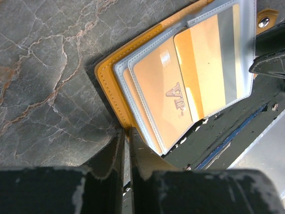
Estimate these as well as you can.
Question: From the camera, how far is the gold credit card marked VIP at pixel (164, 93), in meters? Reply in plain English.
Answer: From the viewpoint of this photo, the gold credit card marked VIP at pixel (164, 93) is 0.144 metres away.

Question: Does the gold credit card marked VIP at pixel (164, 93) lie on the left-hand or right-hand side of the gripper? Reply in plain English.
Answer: With respect to the fingers, the gold credit card marked VIP at pixel (164, 93) is located on the right.

